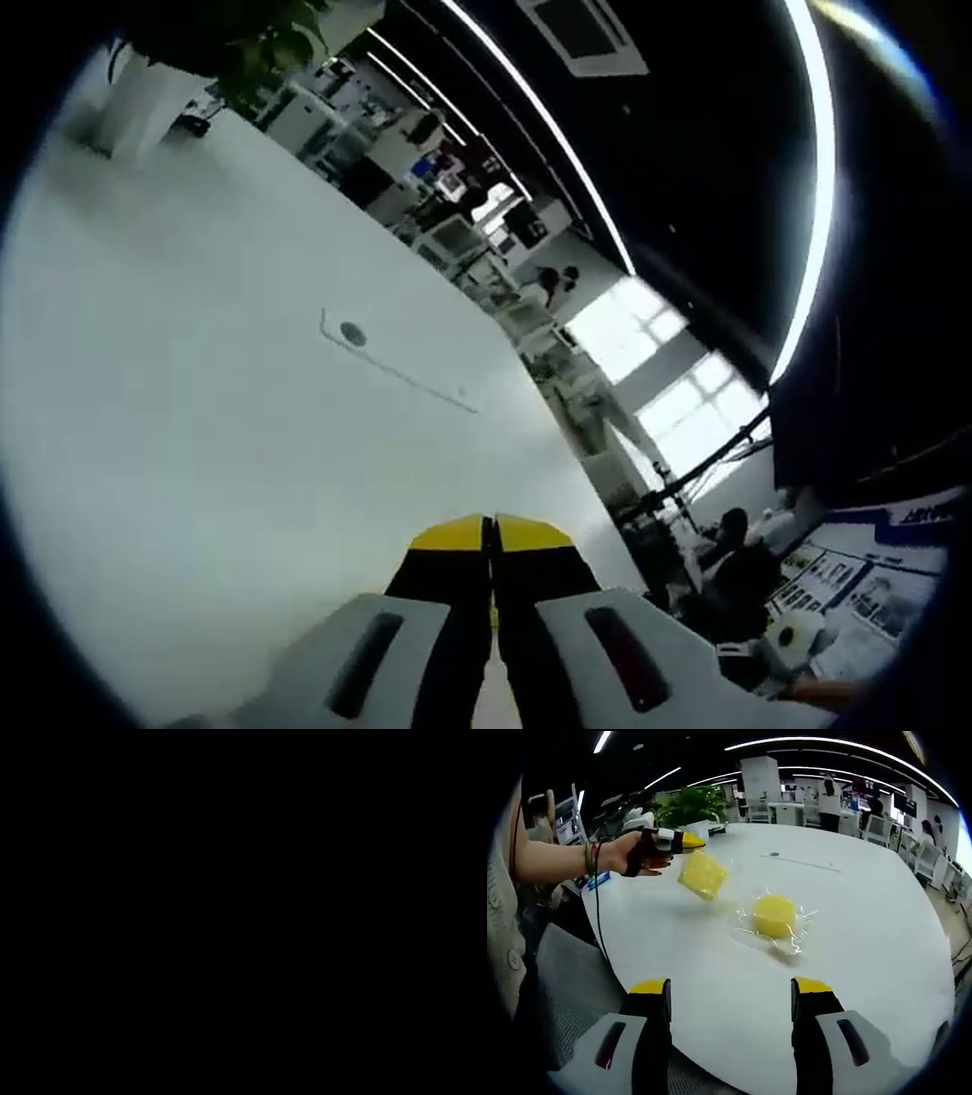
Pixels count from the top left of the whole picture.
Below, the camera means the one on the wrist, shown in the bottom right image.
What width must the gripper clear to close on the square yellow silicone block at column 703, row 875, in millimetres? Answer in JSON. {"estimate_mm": 86}
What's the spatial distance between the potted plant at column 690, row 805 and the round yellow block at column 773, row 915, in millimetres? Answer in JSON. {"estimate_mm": 681}
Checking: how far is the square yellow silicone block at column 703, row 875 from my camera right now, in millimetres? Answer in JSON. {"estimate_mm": 315}
